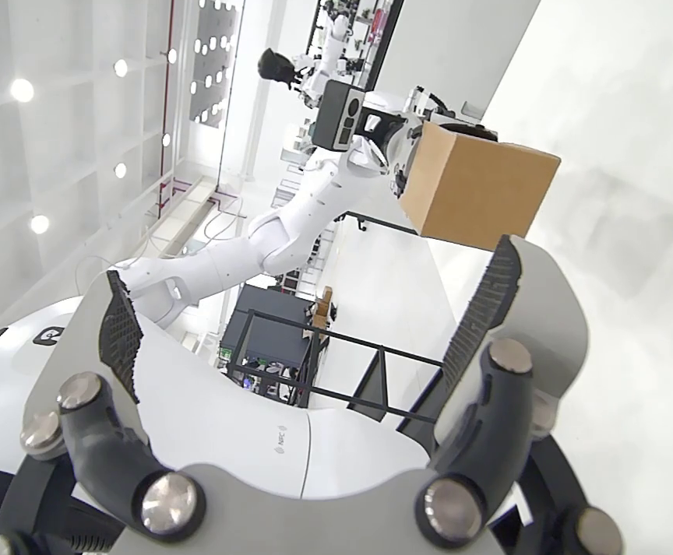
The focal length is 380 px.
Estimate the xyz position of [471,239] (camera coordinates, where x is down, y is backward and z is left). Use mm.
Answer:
(-28, -294, -103)

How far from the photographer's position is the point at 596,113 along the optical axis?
425 millimetres

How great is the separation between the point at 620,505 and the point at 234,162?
6511mm

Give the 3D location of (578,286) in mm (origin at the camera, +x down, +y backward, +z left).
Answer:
(11, -394, -251)

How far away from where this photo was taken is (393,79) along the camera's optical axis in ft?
3.08

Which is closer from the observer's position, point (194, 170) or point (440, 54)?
point (440, 54)

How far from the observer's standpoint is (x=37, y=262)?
15.203 feet

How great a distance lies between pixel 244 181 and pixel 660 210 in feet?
20.98

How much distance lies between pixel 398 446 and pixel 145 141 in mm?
6258

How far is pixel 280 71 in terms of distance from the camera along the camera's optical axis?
222.8 cm

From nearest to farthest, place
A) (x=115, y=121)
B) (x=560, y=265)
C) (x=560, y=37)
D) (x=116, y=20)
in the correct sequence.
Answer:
(x=560, y=265) < (x=560, y=37) < (x=116, y=20) < (x=115, y=121)

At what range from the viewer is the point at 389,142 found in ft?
1.37

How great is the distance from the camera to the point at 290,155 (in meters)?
6.21

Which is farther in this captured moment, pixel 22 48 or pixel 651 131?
pixel 22 48

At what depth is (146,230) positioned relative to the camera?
606.9cm

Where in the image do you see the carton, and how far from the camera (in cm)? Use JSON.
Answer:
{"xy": [480, 193], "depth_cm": 27.5}

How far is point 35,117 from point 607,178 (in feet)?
17.67

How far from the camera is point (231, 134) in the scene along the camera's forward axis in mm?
5992
